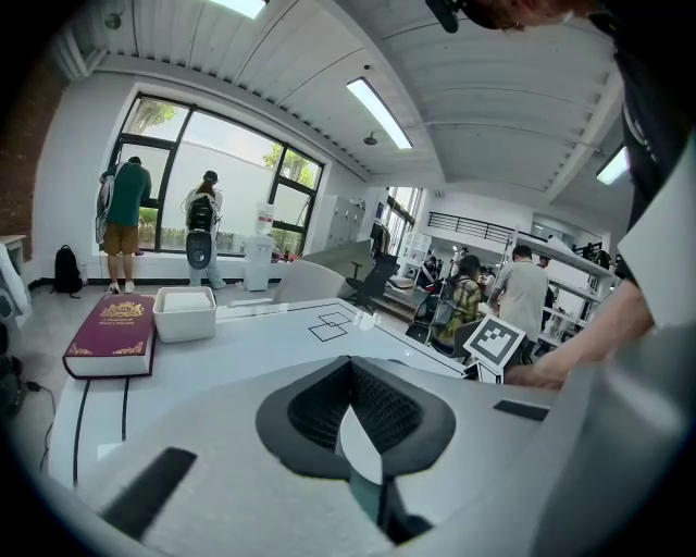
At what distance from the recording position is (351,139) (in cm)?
249.0

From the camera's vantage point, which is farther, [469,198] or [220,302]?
[469,198]

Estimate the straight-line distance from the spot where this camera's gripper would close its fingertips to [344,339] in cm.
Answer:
34.6

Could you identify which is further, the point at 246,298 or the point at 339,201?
the point at 339,201

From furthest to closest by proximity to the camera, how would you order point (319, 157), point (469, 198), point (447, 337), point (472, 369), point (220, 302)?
point (469, 198) > point (319, 157) > point (220, 302) > point (447, 337) > point (472, 369)

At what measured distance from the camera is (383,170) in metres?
3.38

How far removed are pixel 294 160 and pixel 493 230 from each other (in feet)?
19.33

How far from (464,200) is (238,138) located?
20.708 ft

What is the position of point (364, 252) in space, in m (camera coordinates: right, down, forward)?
(0.371, -0.525, 3.594)

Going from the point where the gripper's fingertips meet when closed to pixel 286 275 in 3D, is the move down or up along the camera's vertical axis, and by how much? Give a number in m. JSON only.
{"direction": "up", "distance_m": 0.059}

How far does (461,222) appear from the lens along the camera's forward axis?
4684mm

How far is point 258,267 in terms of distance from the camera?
7.494 ft

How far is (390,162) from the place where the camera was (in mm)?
2953

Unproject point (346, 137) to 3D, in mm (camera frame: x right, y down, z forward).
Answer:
(-31, -2508, 2443)

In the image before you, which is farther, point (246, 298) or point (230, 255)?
point (230, 255)

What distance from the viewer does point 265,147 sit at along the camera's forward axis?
2233mm

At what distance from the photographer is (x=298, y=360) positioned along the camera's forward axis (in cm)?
31.4

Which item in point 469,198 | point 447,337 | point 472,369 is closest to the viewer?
point 472,369

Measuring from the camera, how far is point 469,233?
4.60 metres

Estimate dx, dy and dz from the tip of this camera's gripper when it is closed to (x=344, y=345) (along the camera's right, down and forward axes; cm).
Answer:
(-1.8, 12.6, 29.9)

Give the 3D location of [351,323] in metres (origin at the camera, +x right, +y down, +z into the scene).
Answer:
(0.013, 0.158, 0.540)

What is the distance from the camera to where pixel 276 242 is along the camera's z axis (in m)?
3.09

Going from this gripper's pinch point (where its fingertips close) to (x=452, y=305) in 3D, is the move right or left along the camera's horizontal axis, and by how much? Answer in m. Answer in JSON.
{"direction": "right", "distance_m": 0.807}

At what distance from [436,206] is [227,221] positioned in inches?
233.92

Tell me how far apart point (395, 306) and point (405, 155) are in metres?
2.87

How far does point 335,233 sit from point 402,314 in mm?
1977

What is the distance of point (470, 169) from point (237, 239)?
4.26 m
